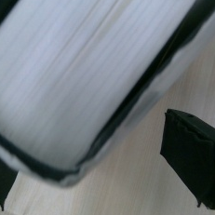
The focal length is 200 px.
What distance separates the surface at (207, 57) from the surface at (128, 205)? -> About 8.2 in.
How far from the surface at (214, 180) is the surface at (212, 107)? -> About 8.5 in.
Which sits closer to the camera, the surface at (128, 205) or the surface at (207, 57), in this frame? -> The surface at (128, 205).
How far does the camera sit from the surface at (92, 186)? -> About 9.2 in.
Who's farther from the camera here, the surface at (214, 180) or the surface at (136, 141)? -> The surface at (136, 141).
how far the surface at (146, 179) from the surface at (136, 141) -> About 1.7 in.
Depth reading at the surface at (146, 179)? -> About 9.5 in.
